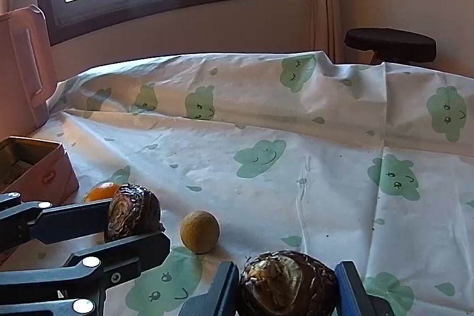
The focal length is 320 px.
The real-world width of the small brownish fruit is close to 2.6 centimetres.
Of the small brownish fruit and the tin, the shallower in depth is the small brownish fruit.
